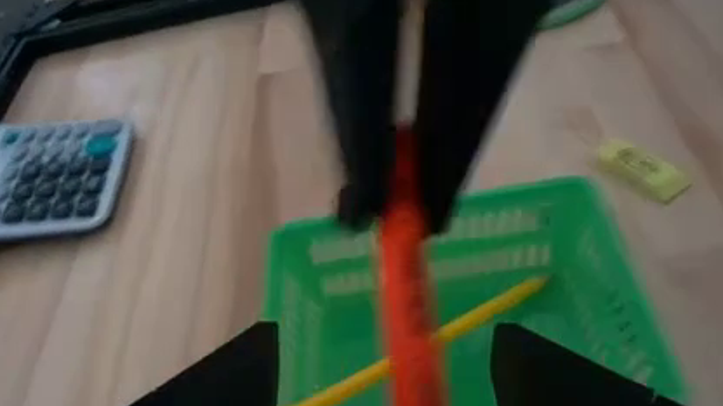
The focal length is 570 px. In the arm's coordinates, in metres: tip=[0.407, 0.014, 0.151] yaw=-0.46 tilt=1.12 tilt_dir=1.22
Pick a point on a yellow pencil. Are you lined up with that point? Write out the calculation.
Yellow pencil: at (475, 316)
Where the gripper would land if it went straight down: (396, 354)
Error right in the picture ≈ 0.025 m
Error up in the picture ≈ 0.099 m
Picture right, in the arm's axes = (cos(yaw), sin(yaw)) = (cos(-0.46), sin(-0.46)) = (0.896, -0.444)
Picture up, in the arm's axes = (-sin(yaw), cos(yaw)) = (0.444, 0.896)
Move = error right × picture right + error up × picture up = 0.025 × (0.896, -0.444) + 0.099 × (0.444, 0.896) = (0.066, 0.078) m
New position = tip + move = (0.407, 0.014) + (0.066, 0.078) = (0.473, 0.092) m
Distance to move = √(0.066² + 0.078²) = 0.102 m
Lined up (within 0.02 m)? 0.102 ≥ 0.02, so no
